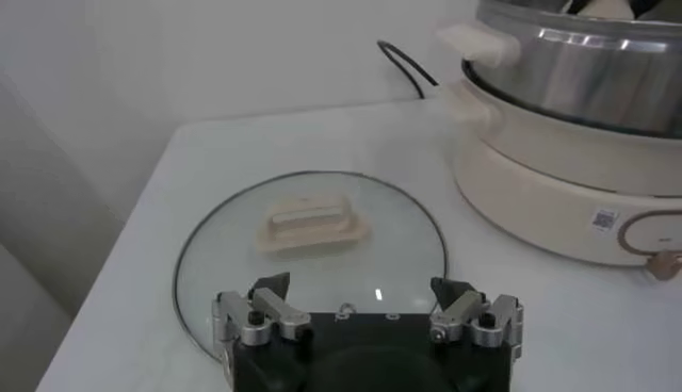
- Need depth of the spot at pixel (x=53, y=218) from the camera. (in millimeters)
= 697
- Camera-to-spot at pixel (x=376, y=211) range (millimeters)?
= 421
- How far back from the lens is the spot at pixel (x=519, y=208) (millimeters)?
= 359
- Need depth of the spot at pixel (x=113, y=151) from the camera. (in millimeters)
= 636
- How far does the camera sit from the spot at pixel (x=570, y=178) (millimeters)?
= 313
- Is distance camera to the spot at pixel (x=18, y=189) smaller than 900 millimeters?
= yes
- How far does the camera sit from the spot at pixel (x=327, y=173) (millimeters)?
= 484
